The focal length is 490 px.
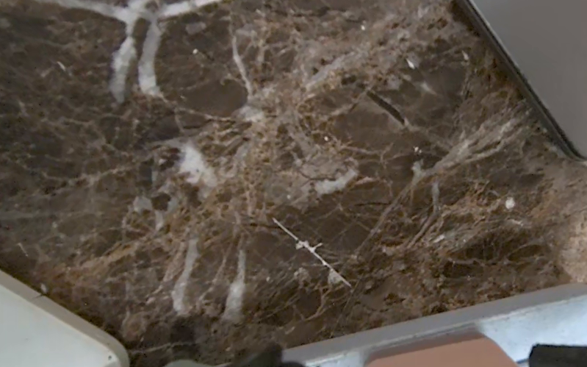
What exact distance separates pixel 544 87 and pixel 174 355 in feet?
0.515

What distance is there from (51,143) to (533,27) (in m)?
0.164

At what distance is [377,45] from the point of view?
183mm

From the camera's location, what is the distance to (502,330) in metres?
0.145

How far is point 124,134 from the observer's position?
0.183m

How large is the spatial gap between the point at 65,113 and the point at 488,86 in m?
0.143

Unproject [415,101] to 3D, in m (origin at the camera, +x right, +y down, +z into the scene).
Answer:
(0.046, -0.029, 0.182)

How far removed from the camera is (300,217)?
0.181m

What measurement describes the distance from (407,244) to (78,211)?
0.107m

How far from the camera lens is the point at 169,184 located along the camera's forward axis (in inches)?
7.16

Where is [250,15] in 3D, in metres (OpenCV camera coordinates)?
(-0.012, -0.053, 0.184)

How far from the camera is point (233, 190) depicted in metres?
0.182

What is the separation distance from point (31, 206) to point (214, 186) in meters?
0.053

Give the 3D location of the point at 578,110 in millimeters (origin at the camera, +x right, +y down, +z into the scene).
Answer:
(106, -27, 168)

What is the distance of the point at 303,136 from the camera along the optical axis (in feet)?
0.598

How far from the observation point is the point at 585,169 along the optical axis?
0.592 ft

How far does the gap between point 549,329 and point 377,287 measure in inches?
2.49

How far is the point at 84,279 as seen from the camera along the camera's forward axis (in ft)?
0.593
